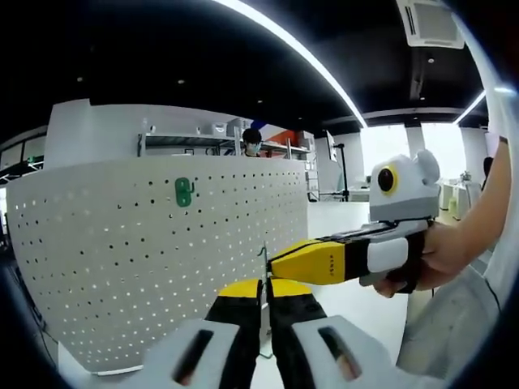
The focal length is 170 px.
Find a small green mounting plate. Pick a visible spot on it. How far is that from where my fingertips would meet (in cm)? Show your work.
Where the fingertips would meet: pixel (258, 264), depth: about 12.4 cm
Small green mounting plate: pixel (184, 192), depth: about 24.7 cm
Ahead = object depth - fingertip depth = 24.7 - 12.4 = 12.3 cm
Right of the fingertips: about -11.7 cm
Down from the fingertips: about -5.9 cm
Distance = sqrt(ahead^2 + right^2 + down^2) = sqrt(12.3^2 + (-11.7)^2 + (-5.9)^2) = 18.0 cm
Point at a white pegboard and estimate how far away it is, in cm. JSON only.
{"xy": [162, 251], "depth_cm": 21.9}
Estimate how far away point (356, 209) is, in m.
1.408
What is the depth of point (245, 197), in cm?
33.9
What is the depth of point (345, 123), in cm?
471.1
